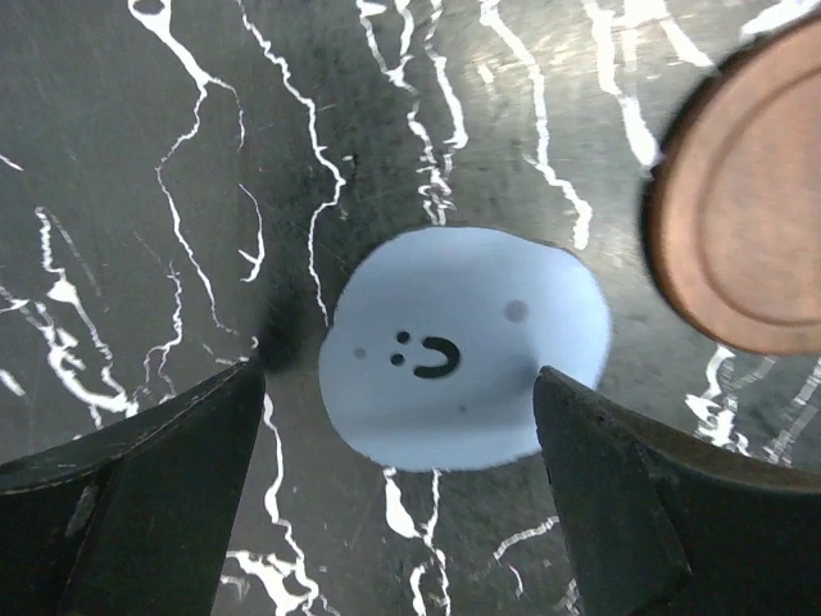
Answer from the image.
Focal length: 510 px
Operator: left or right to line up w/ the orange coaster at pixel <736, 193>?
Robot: Right, no doubt.
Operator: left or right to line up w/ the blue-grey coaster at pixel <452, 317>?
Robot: Right, no doubt.
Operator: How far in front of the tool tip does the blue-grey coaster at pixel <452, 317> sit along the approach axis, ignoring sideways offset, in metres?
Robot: Close to 0.013 metres.
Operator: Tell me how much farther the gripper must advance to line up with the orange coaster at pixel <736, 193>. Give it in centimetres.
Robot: Close to 2.4 centimetres.
